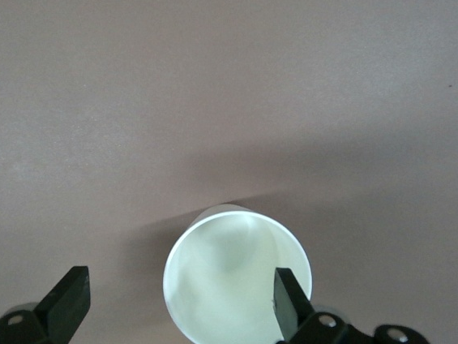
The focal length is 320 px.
Would the hand remain short of the white cup following a 7 inches forward move along its axis? Return a boolean.
Answer: false
Sideways adjustment for the white cup?
Answer: 1.1 inches right
